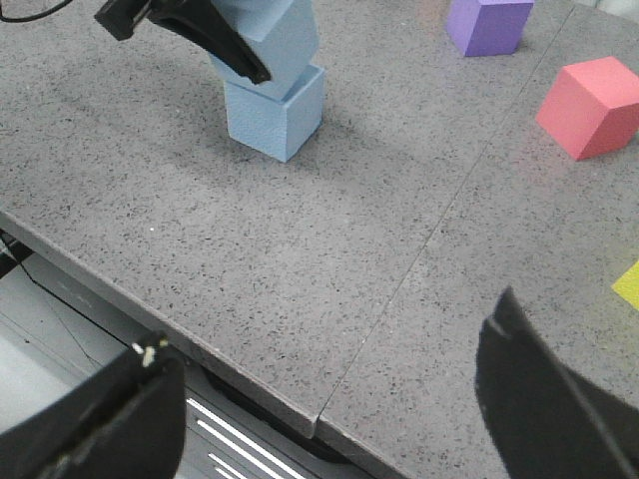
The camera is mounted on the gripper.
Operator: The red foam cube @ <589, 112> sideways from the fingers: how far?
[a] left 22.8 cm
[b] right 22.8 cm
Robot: b
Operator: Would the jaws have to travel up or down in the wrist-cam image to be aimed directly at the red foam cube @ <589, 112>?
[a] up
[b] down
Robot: a
